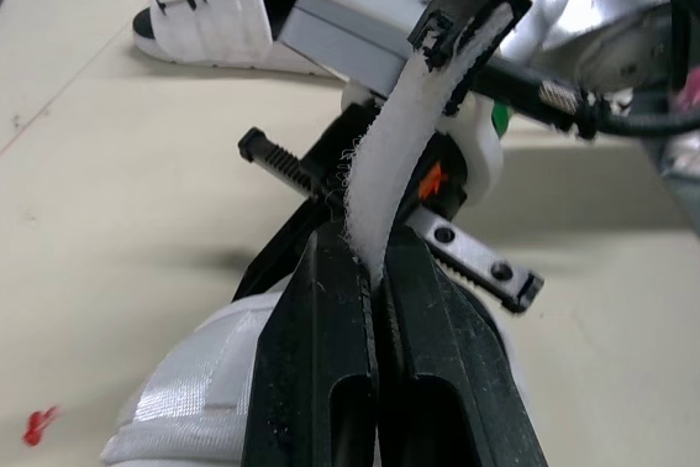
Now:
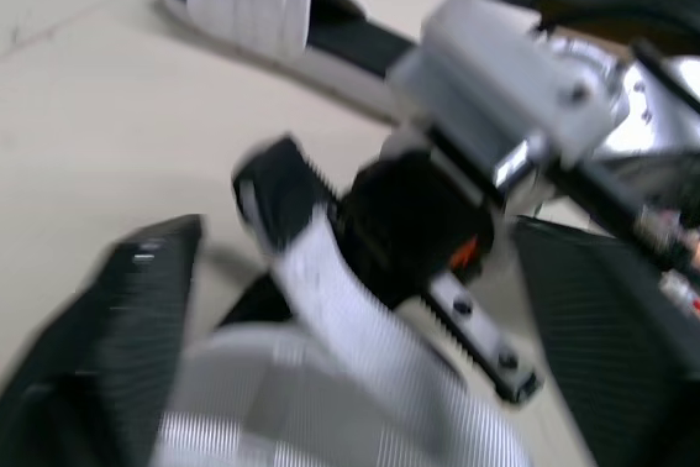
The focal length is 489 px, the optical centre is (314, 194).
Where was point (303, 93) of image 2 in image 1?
[284, 85]
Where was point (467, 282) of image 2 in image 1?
[449, 213]
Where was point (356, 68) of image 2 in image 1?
hidden
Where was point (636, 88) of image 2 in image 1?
out of view
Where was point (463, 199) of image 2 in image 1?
hidden
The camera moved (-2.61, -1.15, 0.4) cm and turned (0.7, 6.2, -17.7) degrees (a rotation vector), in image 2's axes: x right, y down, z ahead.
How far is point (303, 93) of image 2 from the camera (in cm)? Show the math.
Match in image 1: (284, 85)
Lens distortion: small
With the camera's turn undone = (284, 85) rotated by (-0.7, -6.2, 17.7) degrees = (265, 78)
Shift in x = 265 - 303 = -38 px
Pixels from centre = 265 - 314 = -49 px
Depth = (focal length * move right - pixels from centre * move ahead) / shift = (489 * (-2.61) - (-49) * 0.4) / (-38) = (-1276.29 - (-19.6)) / (-38) = -1256.69 / (-38) = 33.1 cm
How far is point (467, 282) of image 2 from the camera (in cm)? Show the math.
Match in image 1: (449, 213)
Lens distortion: small
With the camera's turn undone = (449, 213) rotated by (-0.7, -6.2, 17.7) degrees = (382, 250)
Shift in x = 382 - 467 = -85 px
Pixels from centre = 382 - 314 = 68 px
Depth = (focal length * move right - pixels from centre * move ahead) / shift = (489 * (-2.61) - 68 * 0.4) / (-85) = (-1276.29 - 27.2) / (-85) = -1303.49 / (-85) = 15.3 cm
